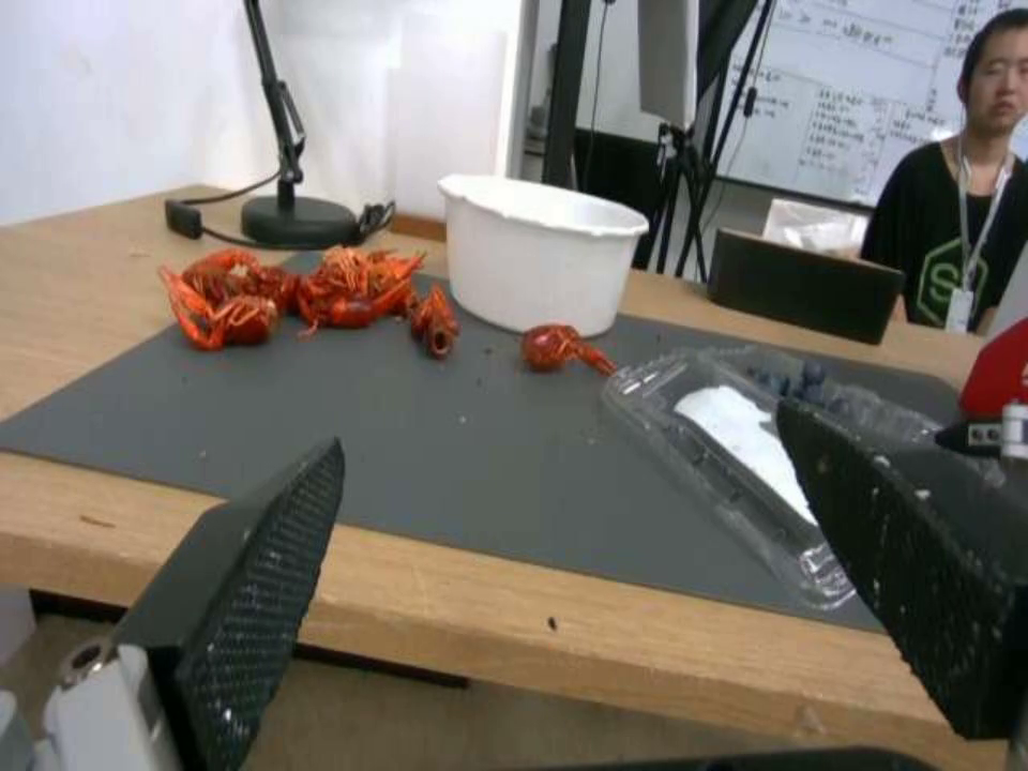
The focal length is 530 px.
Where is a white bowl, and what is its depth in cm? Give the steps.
Pixel: (537, 253)
Endpoints: (446, 241), (626, 277)
Span in the image = sqrt((626 - 446)**2 + (277 - 241)**2) = 184 px
True span ~ 18.3 cm
Distance from the camera = focal length * true span / span in the image = 530 * 18.3 / 184 = 52.7 cm
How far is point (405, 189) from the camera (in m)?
0.780
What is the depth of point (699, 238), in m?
2.021
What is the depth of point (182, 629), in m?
0.070
